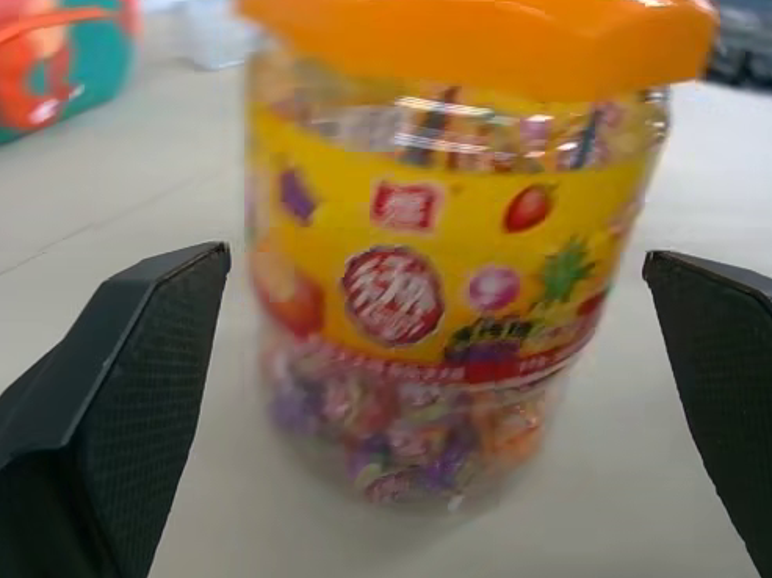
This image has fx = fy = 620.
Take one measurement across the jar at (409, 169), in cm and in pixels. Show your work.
Actual span ~ 11.1 cm
Edges: (245, 100), (620, 258)
Apparent span = sqrt((620 - 245)**2 + (258 - 100)**2) = 407 px
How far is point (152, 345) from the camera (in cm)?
7.1
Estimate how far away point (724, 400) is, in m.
0.079
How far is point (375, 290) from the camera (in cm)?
15.0
